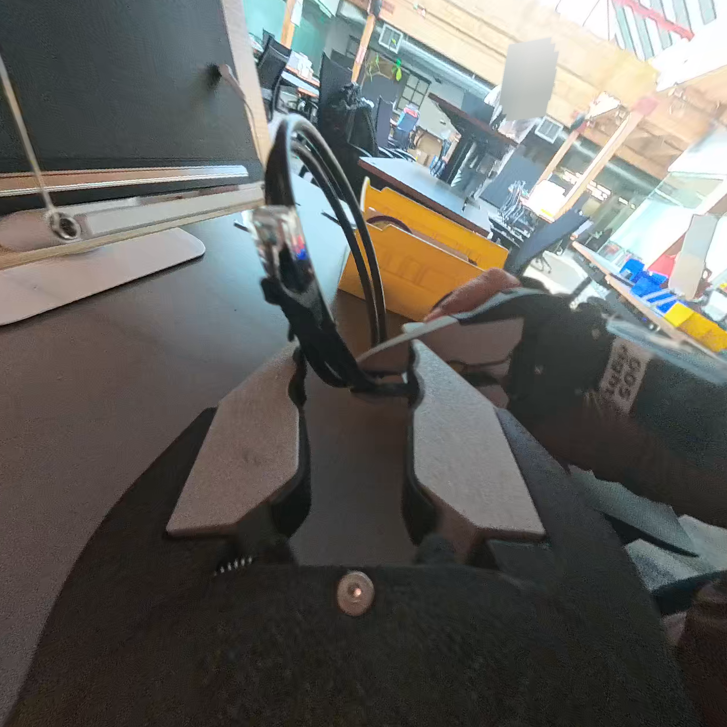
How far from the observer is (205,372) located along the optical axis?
23.5 centimetres

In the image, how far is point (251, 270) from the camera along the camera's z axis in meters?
0.37

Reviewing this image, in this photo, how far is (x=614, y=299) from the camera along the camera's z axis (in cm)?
242.8

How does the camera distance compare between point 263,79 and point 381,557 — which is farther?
point 263,79

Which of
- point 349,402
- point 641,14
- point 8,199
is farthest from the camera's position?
point 641,14

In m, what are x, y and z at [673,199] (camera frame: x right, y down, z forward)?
(4.402, -2.326, 4.686)

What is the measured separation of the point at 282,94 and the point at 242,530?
610.1cm

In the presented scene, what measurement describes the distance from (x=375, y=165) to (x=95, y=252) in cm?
162.7

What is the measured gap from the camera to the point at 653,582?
1.38 meters

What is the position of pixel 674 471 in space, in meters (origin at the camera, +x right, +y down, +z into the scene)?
(0.326, 0.114, 0.339)

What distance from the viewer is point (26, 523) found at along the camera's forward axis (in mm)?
136

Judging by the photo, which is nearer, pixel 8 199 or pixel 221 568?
pixel 221 568

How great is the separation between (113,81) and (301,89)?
4.52 m

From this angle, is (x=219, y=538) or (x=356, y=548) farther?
(x=356, y=548)

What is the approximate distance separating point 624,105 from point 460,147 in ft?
15.50

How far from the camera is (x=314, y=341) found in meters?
0.12

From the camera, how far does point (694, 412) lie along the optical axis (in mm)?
144

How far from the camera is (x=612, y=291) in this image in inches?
98.54

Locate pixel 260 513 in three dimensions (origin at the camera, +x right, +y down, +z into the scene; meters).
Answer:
(-0.021, 0.031, 0.065)

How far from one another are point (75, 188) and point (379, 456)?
0.790ft

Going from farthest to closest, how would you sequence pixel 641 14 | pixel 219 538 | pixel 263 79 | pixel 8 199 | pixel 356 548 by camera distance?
pixel 641 14 > pixel 263 79 > pixel 356 548 > pixel 8 199 > pixel 219 538

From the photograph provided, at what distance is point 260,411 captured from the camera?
0.297 feet

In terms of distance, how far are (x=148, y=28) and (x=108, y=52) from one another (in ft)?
0.14
